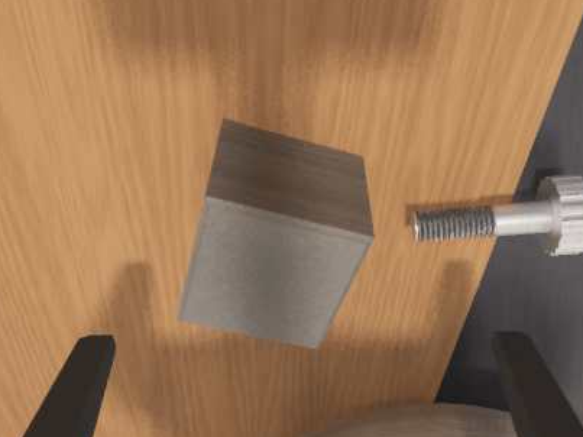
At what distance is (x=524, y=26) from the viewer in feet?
0.397

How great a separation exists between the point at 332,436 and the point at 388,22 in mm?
116

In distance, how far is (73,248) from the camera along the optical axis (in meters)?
0.160

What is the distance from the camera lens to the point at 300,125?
136 mm

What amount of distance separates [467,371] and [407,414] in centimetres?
3.8

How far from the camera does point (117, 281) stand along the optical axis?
6.58 inches

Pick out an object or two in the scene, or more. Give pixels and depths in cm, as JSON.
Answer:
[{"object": "block", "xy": [277, 238], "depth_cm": 11.3}, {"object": "bolt", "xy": [547, 216], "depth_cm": 13.4}]

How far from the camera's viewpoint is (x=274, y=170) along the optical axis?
0.403 ft

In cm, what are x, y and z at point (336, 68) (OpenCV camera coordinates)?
(1.0, -3.2, 12.7)

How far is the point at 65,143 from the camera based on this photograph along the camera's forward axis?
14.0cm

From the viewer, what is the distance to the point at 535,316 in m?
0.176

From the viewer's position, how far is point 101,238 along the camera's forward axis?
157mm

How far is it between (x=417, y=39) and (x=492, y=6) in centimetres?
1.6

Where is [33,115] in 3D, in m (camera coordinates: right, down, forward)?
(-0.059, -0.024, 0.135)
